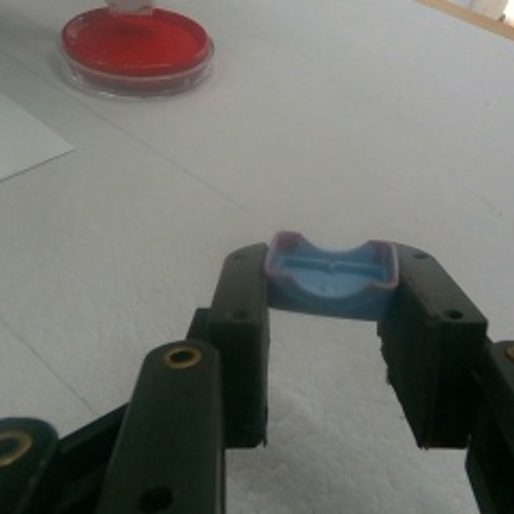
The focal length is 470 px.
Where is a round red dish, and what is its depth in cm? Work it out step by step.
Location: (138, 54)
Endpoints: (65, 51), (210, 51)
Size in pixels = 210 − 65 = 145 px
Real size ≈ 7.1 cm
Depth = focal length × real size / size in pixels = 470 × 7.1 / 145 = 23.0 cm
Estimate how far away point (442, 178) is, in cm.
22.3
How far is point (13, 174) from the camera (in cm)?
18.3
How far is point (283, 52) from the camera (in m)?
0.287
